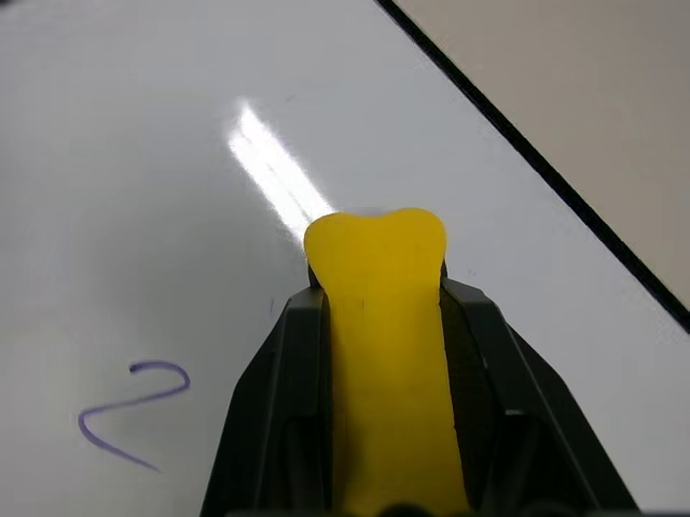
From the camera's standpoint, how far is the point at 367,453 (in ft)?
0.264

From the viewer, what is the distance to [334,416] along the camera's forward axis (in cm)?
8.2

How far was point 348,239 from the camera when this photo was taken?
0.100 m

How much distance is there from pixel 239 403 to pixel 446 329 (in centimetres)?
4.4

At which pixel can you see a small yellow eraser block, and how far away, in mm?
(381, 322), 90 mm

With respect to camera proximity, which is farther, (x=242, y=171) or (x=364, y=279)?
(x=242, y=171)

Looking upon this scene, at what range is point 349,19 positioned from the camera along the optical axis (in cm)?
15.0

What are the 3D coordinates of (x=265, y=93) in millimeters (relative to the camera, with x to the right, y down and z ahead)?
(-25, -56, 145)

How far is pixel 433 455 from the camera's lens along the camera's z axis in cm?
8.0

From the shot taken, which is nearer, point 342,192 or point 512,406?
point 512,406

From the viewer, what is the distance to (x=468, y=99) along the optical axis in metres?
0.142

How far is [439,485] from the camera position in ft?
0.259

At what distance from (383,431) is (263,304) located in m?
0.059

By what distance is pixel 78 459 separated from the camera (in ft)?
0.387

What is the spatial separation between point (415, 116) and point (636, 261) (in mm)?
82

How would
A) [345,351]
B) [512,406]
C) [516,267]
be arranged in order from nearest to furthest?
[512,406] → [345,351] → [516,267]

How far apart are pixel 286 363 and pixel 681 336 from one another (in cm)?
12.2

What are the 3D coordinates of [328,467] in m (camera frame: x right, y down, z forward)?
(-0.002, 0.033, 0.067)
